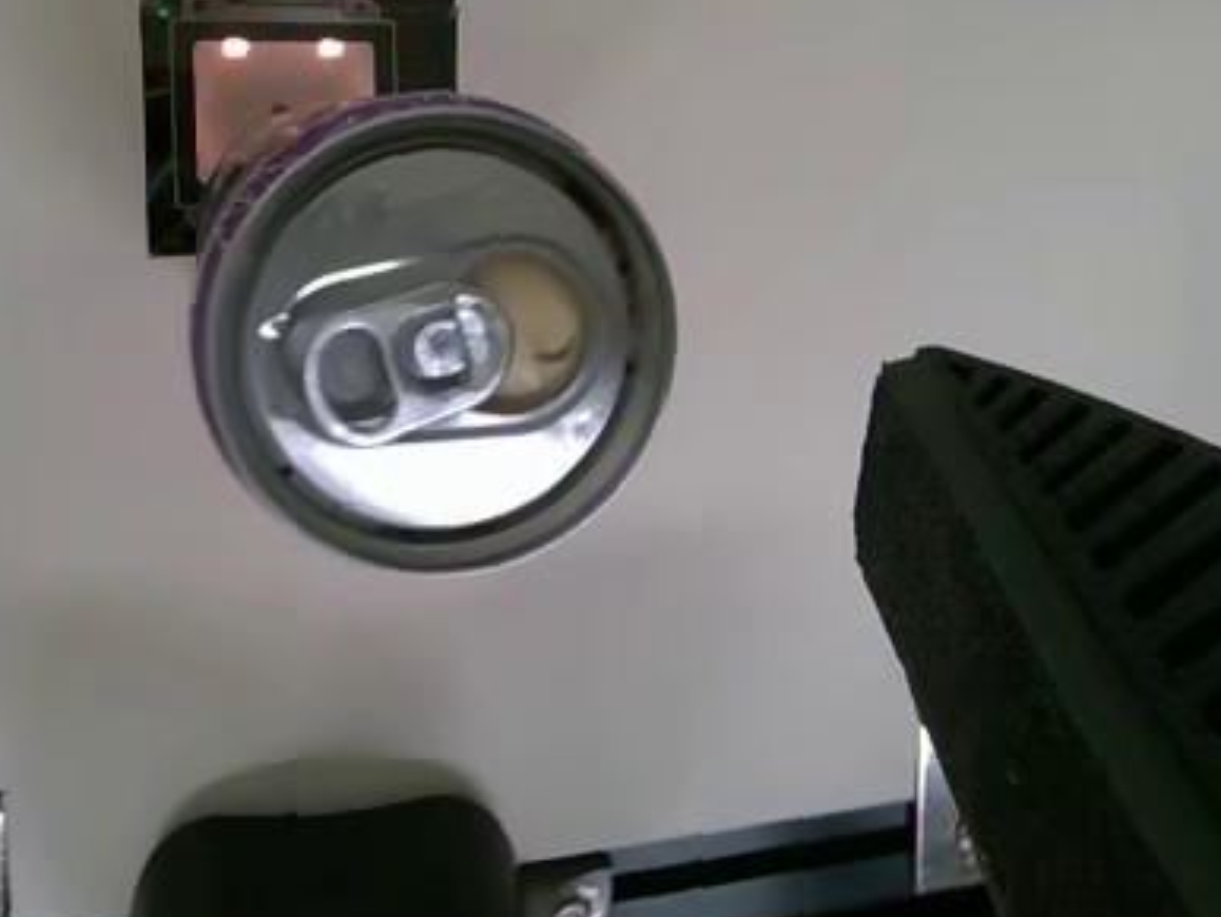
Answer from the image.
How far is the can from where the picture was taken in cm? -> 13.8 cm
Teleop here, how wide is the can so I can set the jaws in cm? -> 5.6 cm
